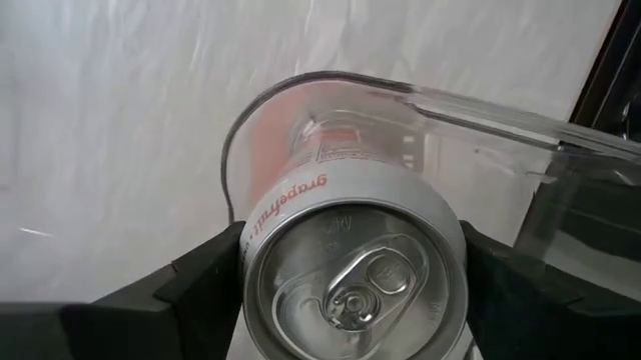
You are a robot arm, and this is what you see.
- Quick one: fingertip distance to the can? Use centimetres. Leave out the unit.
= 2.8
